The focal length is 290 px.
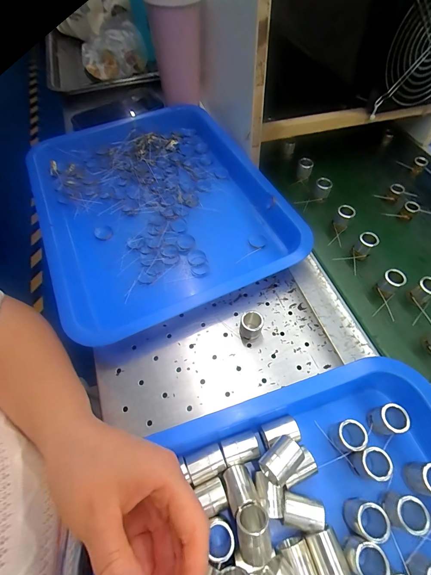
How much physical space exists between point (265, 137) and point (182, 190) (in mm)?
137

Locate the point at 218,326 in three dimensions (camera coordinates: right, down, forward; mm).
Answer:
(3, 43, 320)

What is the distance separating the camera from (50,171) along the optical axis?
0.45 meters

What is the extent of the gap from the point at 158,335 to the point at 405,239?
13.78 inches

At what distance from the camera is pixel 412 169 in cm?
46.0

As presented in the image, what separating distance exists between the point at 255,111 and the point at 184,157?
0.462 feet

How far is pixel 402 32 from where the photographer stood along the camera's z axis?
14.01 inches

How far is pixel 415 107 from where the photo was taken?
17.30 inches

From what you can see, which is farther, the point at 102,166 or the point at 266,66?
the point at 102,166

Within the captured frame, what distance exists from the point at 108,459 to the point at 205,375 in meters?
0.14

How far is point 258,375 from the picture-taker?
0.958 ft

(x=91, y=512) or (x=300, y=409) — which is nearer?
(x=91, y=512)

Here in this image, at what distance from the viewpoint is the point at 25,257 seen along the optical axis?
1285 millimetres

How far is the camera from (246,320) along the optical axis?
296 millimetres

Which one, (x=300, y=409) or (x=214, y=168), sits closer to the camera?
(x=300, y=409)

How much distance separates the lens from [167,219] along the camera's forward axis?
0.39 meters

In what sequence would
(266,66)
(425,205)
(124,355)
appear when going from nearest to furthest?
1. (124,355)
2. (266,66)
3. (425,205)

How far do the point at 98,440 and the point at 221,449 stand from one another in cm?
11.1

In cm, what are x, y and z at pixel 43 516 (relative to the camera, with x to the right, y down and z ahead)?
(-11.3, 15.0, 18.8)

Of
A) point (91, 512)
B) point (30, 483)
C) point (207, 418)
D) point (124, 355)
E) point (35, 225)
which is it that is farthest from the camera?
point (35, 225)

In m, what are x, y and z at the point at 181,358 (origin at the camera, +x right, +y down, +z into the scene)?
(-0.036, 0.075, 0.302)

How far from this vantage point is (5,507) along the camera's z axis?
174mm

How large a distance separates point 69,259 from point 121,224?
8.5cm
